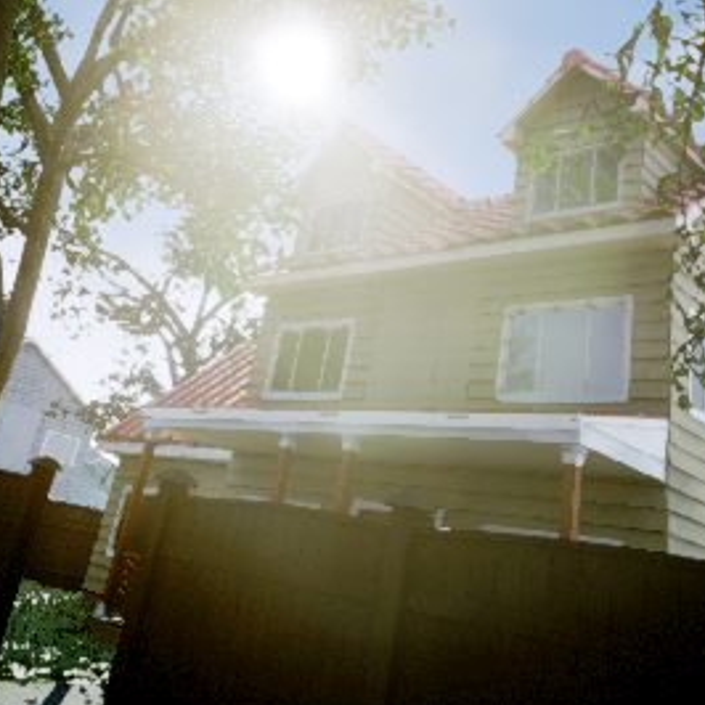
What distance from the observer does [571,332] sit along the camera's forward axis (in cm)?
1177

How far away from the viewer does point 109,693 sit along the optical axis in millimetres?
8073

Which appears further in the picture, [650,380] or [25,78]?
[25,78]

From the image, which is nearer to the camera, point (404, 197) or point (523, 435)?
point (523, 435)

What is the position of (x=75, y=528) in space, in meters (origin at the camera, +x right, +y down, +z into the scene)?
(-6.90, 4.15, 22.80)

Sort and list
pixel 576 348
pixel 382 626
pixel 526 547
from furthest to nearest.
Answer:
1. pixel 576 348
2. pixel 382 626
3. pixel 526 547

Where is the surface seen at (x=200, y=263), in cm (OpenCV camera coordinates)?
(-603, -369, 3388)

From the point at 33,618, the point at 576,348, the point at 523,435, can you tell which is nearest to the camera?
the point at 523,435

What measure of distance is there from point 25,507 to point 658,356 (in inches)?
301

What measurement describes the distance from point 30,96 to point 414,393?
44.5 feet

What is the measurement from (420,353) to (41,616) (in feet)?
24.1

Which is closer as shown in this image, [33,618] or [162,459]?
[33,618]

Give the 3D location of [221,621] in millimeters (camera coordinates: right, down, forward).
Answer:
(-1045, 2065, 7481)

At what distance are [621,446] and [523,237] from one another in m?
4.08

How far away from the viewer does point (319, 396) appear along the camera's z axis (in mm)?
14749

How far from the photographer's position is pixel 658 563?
5150 millimetres

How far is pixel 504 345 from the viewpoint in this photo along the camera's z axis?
12.4 metres

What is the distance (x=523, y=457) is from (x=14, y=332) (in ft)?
43.5

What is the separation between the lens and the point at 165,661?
7.81m

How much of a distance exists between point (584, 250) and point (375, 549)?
6456 millimetres

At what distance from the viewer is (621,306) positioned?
37.1 feet

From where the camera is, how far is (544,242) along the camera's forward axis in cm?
1177

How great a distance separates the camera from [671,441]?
34.4 ft
